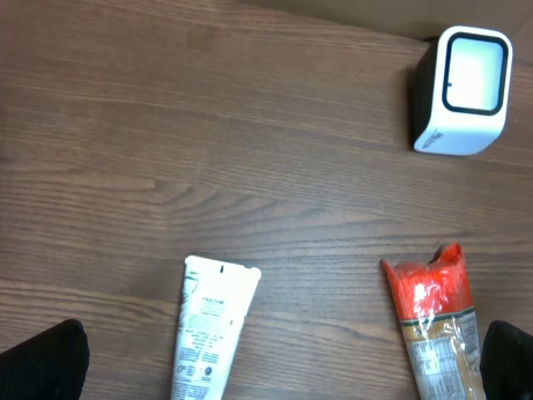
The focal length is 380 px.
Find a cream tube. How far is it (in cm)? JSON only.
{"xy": [220, 284], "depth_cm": 36.9}
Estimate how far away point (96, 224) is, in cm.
38.4
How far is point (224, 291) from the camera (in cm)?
36.7
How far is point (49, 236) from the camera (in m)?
0.375
